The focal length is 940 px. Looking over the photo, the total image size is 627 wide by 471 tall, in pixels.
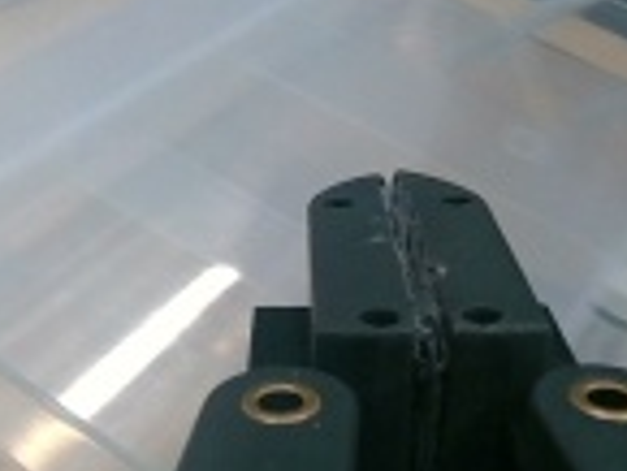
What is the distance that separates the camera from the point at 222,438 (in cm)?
7.2

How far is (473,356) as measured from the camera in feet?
0.275

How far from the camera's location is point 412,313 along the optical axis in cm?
8.9

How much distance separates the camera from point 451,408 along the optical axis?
0.085 m

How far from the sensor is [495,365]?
0.084 metres

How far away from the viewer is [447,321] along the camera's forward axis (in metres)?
0.087
